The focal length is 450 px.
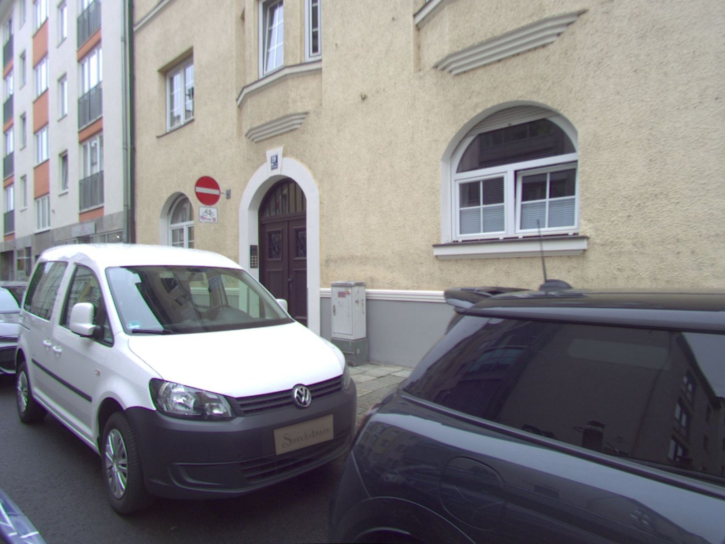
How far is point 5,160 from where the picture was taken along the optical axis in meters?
22.3

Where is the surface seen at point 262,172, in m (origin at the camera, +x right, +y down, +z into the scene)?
(-1.89, -1.82, 8.47)

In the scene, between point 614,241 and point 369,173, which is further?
point 369,173

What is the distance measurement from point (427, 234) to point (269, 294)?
2.64m

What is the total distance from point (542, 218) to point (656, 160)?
53.4 inches

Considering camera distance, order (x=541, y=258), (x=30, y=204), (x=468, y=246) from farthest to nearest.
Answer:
(x=30, y=204) > (x=468, y=246) > (x=541, y=258)

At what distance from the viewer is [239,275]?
4498mm

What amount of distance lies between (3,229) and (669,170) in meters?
27.9

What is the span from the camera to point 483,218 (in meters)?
6.02

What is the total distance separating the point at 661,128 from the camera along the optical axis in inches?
176

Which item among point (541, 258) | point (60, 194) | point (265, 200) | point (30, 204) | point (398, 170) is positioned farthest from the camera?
point (30, 204)

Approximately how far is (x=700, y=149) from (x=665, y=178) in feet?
1.15

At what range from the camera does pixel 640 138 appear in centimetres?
456

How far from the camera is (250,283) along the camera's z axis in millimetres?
4455

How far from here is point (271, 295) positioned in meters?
4.28

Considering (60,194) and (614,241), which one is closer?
(614,241)

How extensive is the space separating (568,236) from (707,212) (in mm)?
1167

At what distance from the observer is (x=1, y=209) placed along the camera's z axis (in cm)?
2280

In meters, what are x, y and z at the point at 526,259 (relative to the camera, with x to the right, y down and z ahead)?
(1.90, -0.14, 5.29)

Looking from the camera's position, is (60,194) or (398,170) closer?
(398,170)

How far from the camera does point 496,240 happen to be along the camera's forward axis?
5.46 meters

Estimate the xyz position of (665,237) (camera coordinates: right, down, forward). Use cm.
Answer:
(290, -32, 441)

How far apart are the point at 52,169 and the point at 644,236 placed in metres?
19.7
